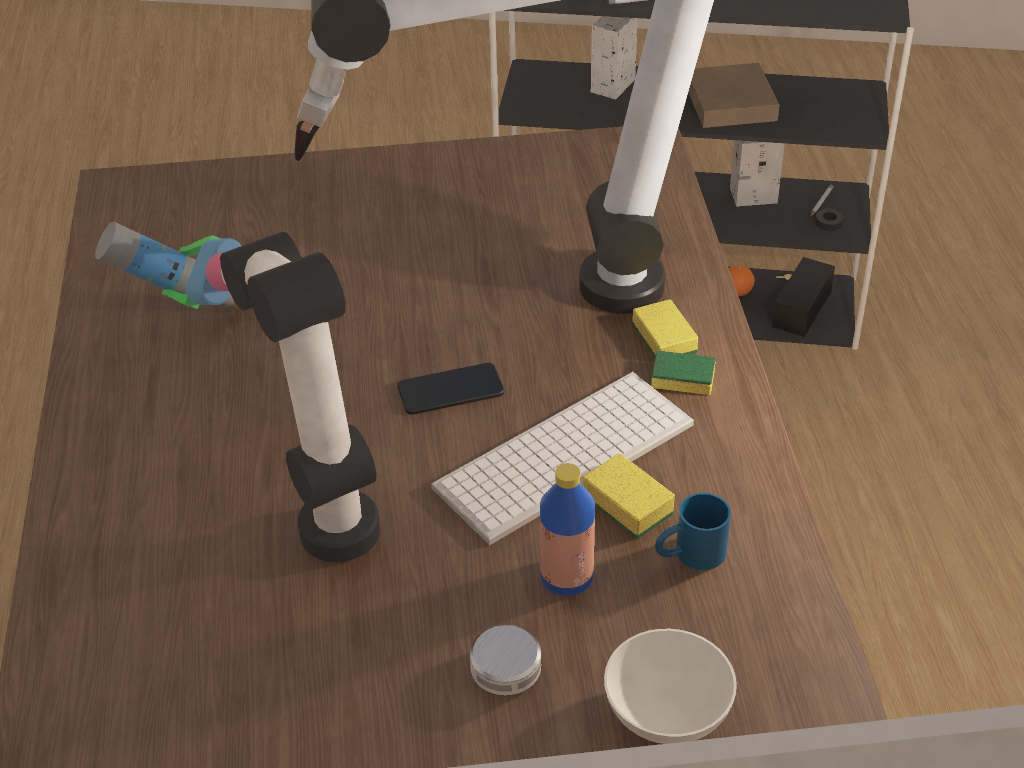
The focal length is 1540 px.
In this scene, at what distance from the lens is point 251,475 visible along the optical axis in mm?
2112

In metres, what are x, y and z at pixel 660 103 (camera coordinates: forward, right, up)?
(2.132, 0.205, 0.387)

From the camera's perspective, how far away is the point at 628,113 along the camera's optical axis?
2179mm

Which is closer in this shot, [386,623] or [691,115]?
[386,623]

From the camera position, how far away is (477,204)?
100.99 inches

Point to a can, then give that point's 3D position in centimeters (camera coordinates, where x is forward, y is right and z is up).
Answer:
(505, 660), at (182.9, -0.8, -32.8)

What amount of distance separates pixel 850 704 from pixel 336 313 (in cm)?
75.7

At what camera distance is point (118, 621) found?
192.8 centimetres

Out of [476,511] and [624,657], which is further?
[476,511]

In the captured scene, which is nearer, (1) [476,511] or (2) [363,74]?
(1) [476,511]

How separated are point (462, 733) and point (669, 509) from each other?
0.427 m

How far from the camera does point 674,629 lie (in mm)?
1831

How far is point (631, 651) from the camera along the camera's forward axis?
1829 millimetres

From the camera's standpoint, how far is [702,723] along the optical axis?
1.789m

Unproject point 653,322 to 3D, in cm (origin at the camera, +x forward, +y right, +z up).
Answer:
(228.5, 20.9, 9.1)

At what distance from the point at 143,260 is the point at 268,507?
0.443 m

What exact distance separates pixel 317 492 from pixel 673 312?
67.0cm

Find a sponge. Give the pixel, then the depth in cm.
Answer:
[683, 372], 221.0 cm

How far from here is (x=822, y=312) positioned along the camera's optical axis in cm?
372.1
